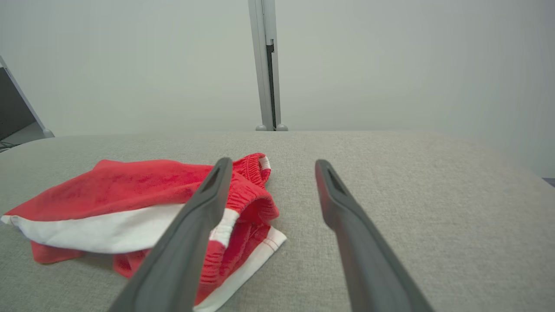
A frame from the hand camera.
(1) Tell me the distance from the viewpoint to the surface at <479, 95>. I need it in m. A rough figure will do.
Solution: 0.57 meters
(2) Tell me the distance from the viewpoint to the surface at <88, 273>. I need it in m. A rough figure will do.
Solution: 0.18 meters
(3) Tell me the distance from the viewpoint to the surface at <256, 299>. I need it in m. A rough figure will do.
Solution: 0.16 meters
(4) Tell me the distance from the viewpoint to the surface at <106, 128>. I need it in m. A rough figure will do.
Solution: 0.81 meters
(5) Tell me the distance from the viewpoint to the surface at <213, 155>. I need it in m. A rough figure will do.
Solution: 0.34 meters
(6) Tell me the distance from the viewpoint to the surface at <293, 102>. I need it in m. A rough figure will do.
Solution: 0.67 meters
